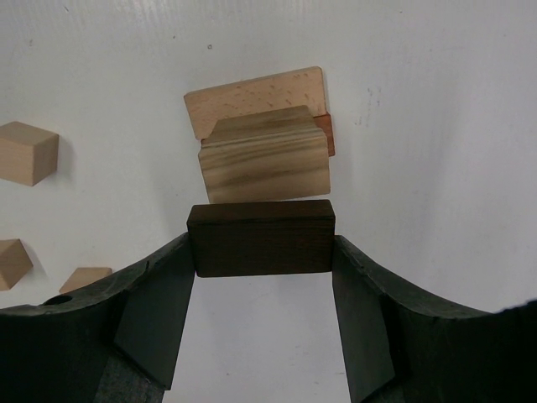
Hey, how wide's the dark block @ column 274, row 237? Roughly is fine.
About 3 centimetres

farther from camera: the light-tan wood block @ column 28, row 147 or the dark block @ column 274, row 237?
The light-tan wood block

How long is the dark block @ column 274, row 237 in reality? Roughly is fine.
About 6 centimetres

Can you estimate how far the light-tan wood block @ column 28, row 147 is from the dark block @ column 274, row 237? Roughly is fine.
About 18 centimetres

